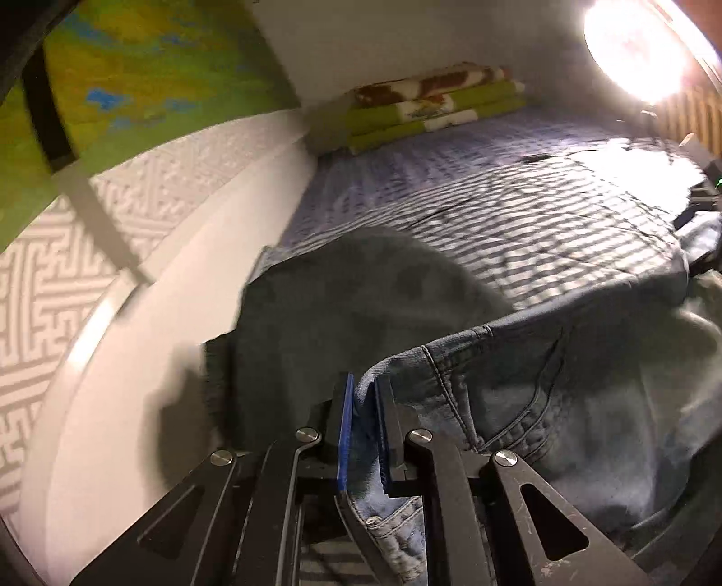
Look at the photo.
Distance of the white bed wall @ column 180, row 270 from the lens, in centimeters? 35.8 cm.
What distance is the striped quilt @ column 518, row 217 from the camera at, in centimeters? 37.4 cm.
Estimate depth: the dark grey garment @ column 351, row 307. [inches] 9.5 in.
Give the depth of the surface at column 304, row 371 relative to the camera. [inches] 8.0 in.
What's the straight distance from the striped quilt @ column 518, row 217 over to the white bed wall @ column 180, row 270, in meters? 0.536 m.
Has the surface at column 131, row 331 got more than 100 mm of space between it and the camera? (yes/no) Yes.
